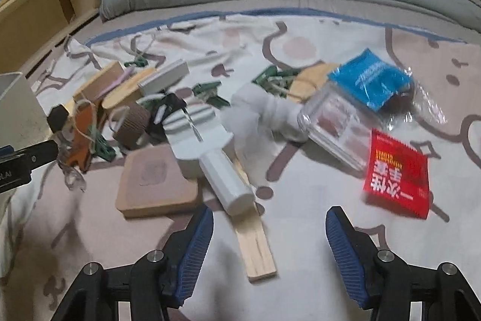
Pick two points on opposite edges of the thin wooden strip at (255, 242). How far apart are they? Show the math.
Physical size: about 1.8 cm
Edge pixels: (239, 247), (267, 239)
Apparent size = sqrt((267 - 239)^2 + (247 - 239)^2) = 29 px
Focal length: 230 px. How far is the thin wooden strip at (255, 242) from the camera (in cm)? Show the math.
Depth = focal length * physical size / apparent size = 230 * 1.8 / 29 = 14.3 cm
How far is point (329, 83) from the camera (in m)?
0.20
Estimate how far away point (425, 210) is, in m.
0.14
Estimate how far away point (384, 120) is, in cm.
20.1
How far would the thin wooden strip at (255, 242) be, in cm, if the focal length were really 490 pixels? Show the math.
Depth = focal length * physical size / apparent size = 490 * 1.8 / 29 = 30.4 cm
